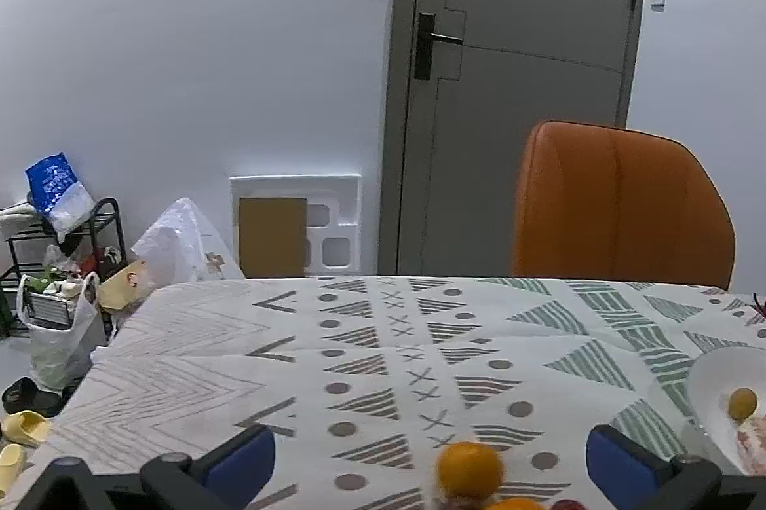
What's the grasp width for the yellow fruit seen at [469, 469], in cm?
approx. 3.8 cm
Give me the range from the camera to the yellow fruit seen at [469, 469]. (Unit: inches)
approx. 10.1 in
